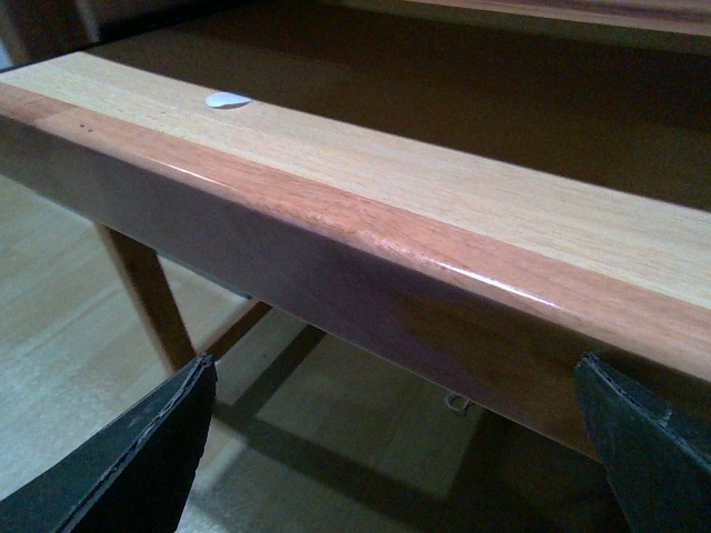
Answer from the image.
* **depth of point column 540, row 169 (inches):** 6.8
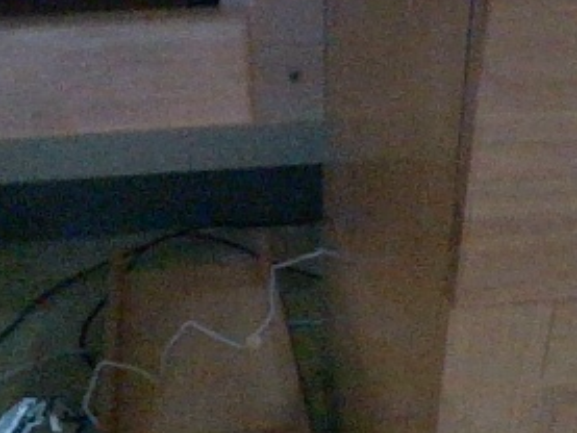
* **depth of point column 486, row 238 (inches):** 16.8
